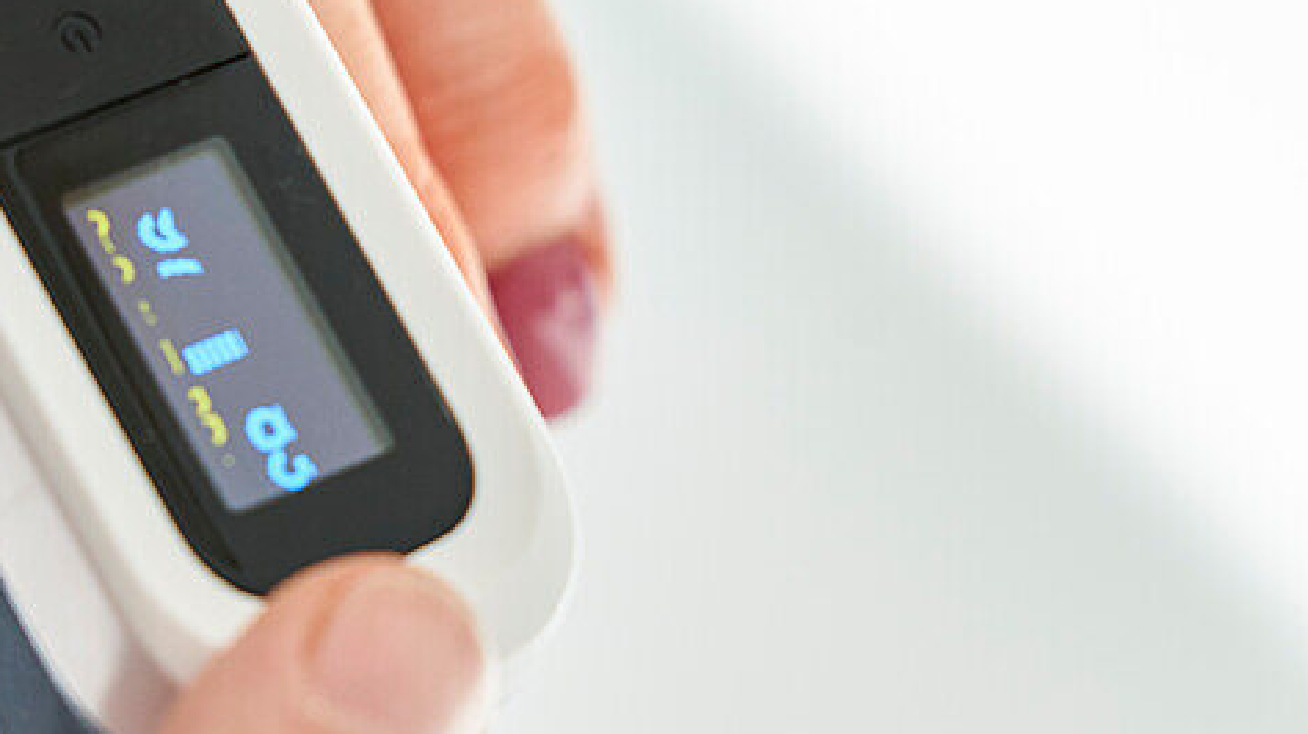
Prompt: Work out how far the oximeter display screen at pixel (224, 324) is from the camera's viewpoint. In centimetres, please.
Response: 27.5 centimetres

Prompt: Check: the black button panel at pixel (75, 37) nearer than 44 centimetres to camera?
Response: Yes

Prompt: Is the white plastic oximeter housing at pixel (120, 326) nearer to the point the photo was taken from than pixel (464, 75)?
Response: Yes

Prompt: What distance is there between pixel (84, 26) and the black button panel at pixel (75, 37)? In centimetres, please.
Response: 0.1 centimetres

